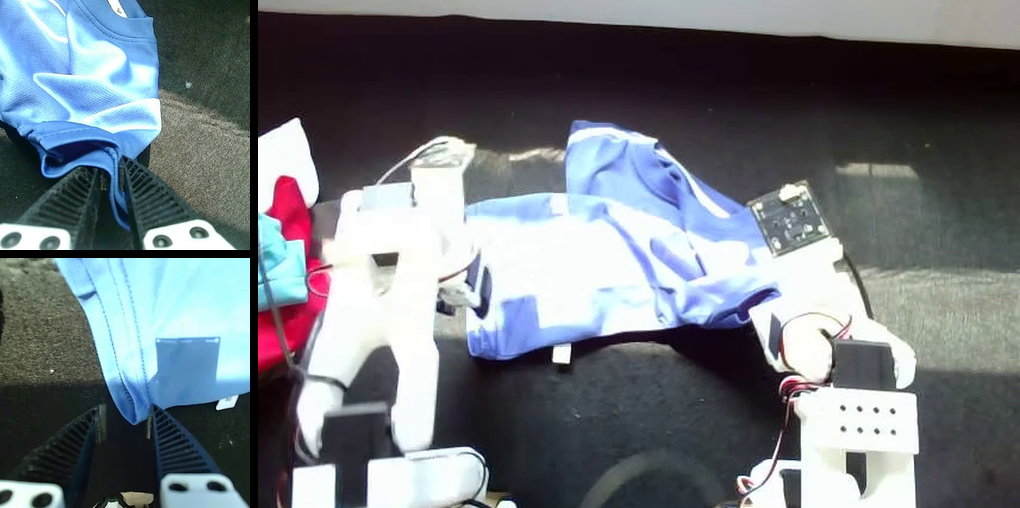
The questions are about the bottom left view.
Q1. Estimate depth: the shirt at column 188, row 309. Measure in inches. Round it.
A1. ~5 inches

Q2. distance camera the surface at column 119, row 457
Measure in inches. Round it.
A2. ~8 inches

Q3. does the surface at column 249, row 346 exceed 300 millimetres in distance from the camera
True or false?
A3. False

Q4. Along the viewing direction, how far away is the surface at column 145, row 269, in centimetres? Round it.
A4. ~12 centimetres

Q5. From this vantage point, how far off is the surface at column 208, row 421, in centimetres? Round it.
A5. ~18 centimetres

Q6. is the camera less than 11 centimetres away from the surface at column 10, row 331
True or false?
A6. False

